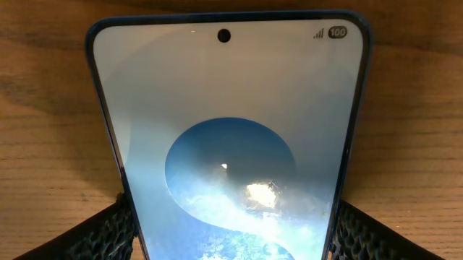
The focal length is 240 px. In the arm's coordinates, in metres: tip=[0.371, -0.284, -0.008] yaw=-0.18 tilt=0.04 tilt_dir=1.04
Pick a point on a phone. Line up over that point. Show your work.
Phone: at (225, 144)
Spot straight below the gripper: (230, 213)
Error right in the image ≈ -0.002 m
Error up in the image ≈ 0.035 m
Image right, in the arm's axes = (cos(yaw), sin(yaw)) = (cos(-0.18), sin(-0.18)) = (0.984, -0.179)
Image up, in the arm's axes = (-sin(yaw), cos(yaw)) = (0.179, 0.984)
Move = error right × image right + error up × image up = -0.002 × (0.984, -0.179) + 0.035 × (0.179, 0.984) = (0.004, 0.035) m
Target = tip + move = (0.371, -0.284) + (0.004, 0.035) = (0.375, -0.249) m
Length of the move = √(0.004² + 0.035²) = 0.035 m
Lined up before the move (within 0.02 m)? 0.035 ≥ 0.02, so no
